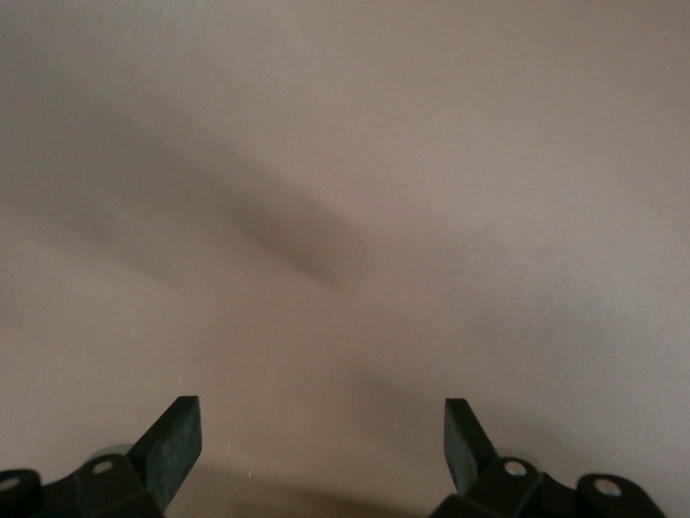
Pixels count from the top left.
Q1. the camera and the spot at pixel column 286, row 498 less than 60 cm apart?
A1. yes

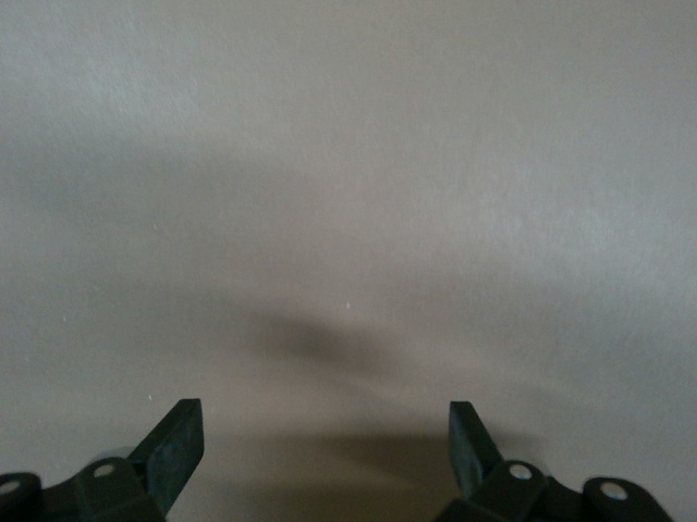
Q2. the camera and the spot at pixel column 489, row 30 less than 10 cm apart?
A2. no

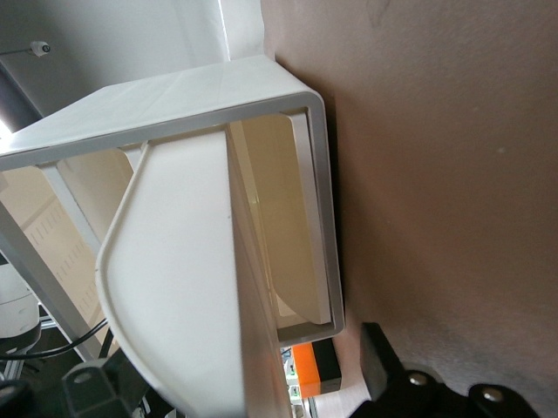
Q3. the camera and the spot at pixel column 214, row 228 less than 40 cm apart?
A3. yes

